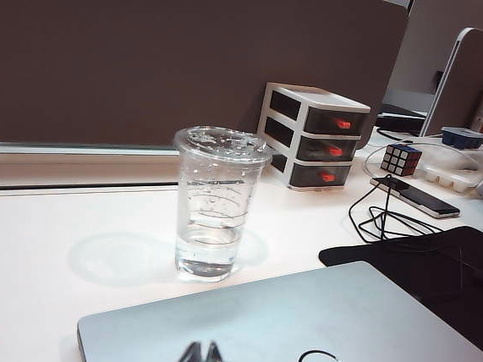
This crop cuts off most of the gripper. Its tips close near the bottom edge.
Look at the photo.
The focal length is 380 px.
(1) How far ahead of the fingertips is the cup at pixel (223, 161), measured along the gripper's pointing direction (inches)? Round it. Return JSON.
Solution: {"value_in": 10}
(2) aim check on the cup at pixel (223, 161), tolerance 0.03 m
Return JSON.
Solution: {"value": false}
